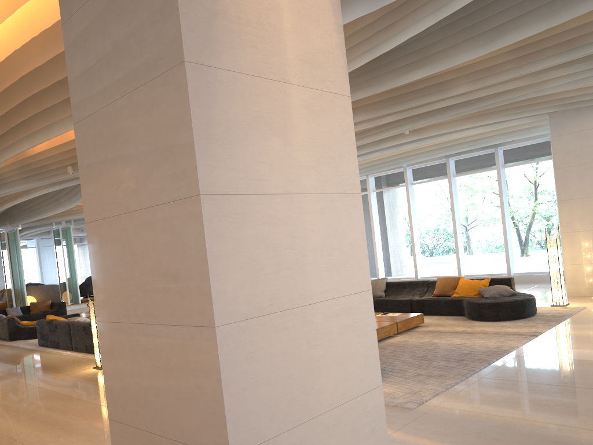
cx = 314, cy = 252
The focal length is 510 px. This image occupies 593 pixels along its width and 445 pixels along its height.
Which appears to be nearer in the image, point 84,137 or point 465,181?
point 84,137

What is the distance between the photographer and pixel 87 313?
15560 mm

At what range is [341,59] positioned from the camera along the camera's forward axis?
3.26m

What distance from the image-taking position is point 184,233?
2513 mm

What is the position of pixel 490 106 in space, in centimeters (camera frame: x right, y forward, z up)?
(294, 854, 242)

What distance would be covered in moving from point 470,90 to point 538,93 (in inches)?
59.7

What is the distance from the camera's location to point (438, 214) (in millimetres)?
14708

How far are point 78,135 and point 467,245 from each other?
12402mm

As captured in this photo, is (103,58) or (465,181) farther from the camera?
(465,181)

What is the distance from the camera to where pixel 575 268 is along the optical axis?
989 cm

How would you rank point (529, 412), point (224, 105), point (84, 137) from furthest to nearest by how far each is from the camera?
point (529, 412), point (84, 137), point (224, 105)

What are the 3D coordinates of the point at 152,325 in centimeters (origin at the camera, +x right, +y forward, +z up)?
(-88, 280, -40)

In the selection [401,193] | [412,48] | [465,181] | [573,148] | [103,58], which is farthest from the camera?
[401,193]

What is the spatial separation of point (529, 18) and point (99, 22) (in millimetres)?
4302

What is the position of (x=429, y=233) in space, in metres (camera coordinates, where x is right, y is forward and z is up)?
(3.37, 14.95, 0.53)

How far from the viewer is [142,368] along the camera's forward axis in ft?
9.56

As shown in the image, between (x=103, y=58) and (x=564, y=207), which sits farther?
(x=564, y=207)

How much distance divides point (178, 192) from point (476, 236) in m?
12.6

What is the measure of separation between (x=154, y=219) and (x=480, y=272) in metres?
12.6

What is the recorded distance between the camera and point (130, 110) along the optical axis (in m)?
2.75

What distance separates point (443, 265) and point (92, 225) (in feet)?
41.5

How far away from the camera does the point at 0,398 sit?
6.82 m

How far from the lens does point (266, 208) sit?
2.70 m
